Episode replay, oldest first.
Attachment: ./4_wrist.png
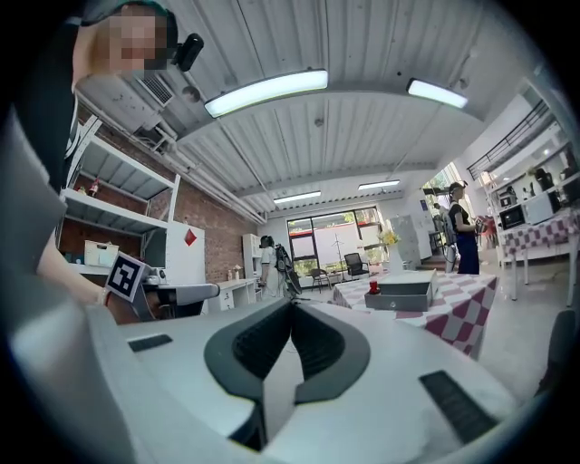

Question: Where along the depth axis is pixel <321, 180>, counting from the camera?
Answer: 308 cm.

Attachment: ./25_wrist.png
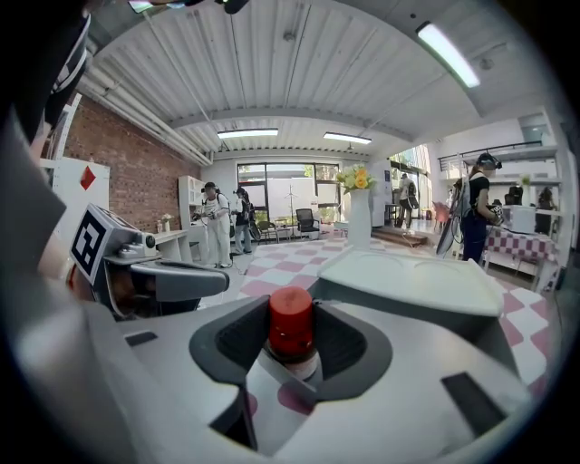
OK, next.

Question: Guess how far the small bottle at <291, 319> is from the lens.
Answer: 8 cm.

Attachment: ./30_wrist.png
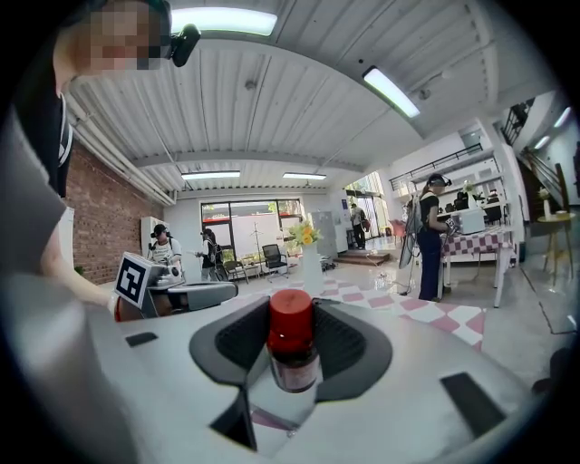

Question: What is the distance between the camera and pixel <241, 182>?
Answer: 391 cm.

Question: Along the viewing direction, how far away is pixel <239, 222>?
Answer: 416 cm.

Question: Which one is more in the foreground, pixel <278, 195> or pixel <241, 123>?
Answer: Pixel <241, 123>.

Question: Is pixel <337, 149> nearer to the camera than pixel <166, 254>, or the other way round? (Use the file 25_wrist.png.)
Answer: Pixel <166, 254>.

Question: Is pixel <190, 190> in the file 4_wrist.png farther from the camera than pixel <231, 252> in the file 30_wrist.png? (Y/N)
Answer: N.

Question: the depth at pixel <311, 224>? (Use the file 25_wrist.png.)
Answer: 385 cm.

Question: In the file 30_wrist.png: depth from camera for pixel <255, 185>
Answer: 435 cm.

